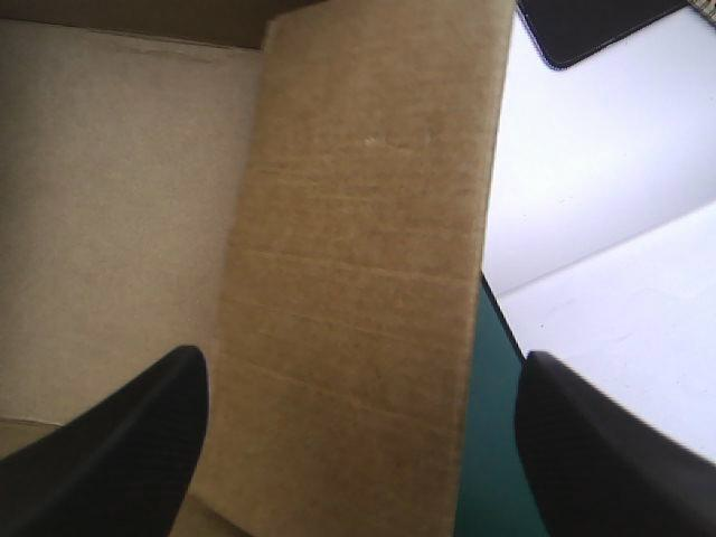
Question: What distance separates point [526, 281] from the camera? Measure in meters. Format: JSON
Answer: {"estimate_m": 0.250}

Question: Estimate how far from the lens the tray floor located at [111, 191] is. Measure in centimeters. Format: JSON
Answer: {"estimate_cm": 25.2}

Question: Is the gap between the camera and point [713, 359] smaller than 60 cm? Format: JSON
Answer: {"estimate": true}

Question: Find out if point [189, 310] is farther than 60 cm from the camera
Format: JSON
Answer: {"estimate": false}

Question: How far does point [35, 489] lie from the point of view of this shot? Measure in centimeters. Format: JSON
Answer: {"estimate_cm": 6.8}

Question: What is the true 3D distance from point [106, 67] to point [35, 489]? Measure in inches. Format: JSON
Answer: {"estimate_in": 8.8}

